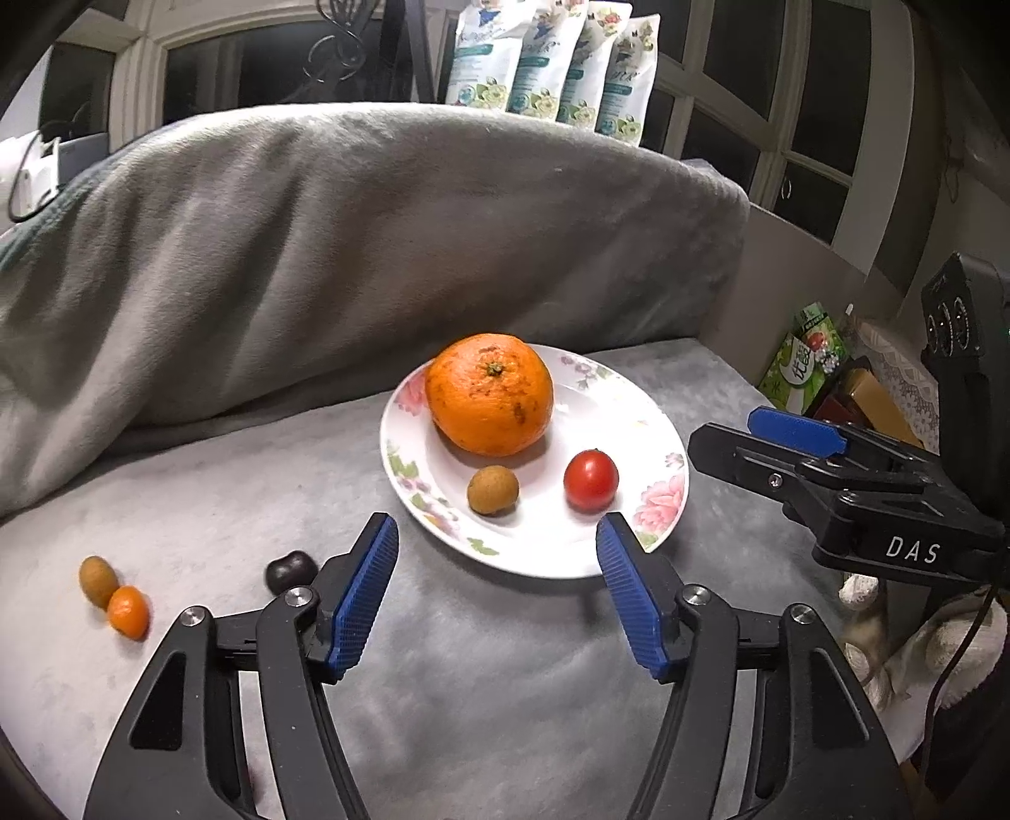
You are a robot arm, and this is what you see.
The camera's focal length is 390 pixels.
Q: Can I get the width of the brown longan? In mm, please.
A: roughly 27 mm
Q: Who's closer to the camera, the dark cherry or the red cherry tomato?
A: the dark cherry
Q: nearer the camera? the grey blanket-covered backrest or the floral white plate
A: the grey blanket-covered backrest
